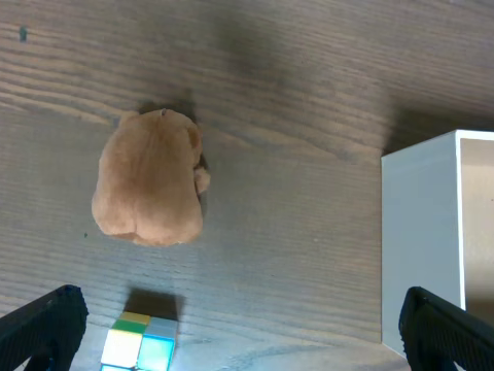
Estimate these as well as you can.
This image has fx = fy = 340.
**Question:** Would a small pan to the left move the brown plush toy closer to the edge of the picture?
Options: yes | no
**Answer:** no

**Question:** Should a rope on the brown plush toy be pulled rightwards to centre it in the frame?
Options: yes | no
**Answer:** yes

